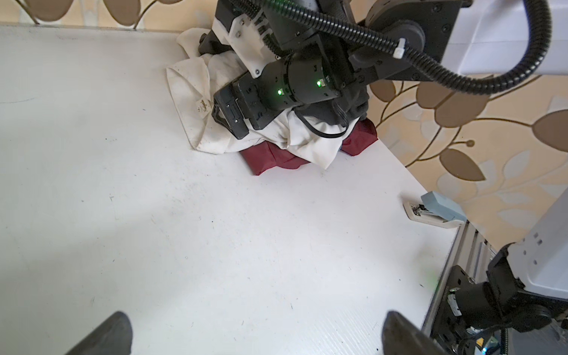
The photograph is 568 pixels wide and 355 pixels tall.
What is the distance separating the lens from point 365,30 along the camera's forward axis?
0.693 ft

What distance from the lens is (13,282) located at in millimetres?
196

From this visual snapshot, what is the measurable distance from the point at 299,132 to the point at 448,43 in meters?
0.223

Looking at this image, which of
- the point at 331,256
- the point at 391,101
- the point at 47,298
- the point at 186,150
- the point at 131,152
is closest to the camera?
the point at 47,298

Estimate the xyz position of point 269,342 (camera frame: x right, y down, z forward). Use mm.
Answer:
(-18, 176, 283)

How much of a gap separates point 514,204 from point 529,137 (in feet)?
0.485

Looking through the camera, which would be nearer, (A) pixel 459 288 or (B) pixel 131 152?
(B) pixel 131 152

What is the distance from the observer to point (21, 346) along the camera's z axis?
7.05 inches

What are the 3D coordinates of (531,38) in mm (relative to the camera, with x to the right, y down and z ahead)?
(171, -91, 198)

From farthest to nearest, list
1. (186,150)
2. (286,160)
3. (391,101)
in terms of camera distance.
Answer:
(391,101)
(286,160)
(186,150)

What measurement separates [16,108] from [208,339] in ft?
1.128

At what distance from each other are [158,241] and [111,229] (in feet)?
0.168

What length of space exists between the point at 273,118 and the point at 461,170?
57.7 cm

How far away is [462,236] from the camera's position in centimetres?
64.8

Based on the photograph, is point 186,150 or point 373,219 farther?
point 373,219

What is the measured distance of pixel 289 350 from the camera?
290 mm

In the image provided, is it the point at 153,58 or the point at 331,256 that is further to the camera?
the point at 153,58

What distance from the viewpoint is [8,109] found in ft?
0.885

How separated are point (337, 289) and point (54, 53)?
530 mm

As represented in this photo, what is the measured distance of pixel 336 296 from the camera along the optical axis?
0.365 meters

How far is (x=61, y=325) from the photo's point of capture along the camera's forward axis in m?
0.198

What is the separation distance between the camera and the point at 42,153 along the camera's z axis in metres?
0.264

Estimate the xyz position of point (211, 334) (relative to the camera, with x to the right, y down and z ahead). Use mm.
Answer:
(-78, 156, 256)
